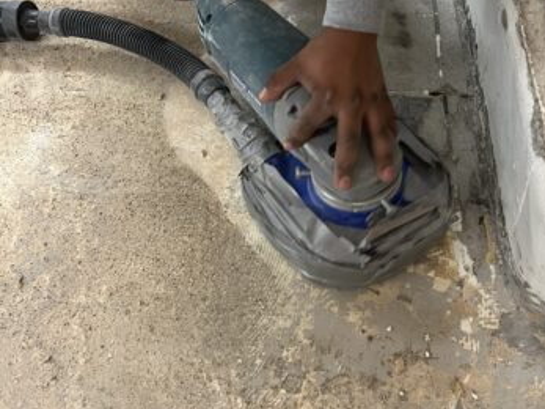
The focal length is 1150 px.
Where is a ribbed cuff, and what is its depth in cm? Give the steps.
Location: (355, 5)
Endpoints: (327, 0), (385, 10)
Apparent size = √((385 - 327)² + (10 - 0)²) = 59 px
True size ≈ 6.7 cm
Depth = focal length · true size / apparent size = 1150 · 6.7 / 59 = 130.6 cm
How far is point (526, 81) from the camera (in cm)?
144.3
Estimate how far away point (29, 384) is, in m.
1.47
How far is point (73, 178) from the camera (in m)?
1.67
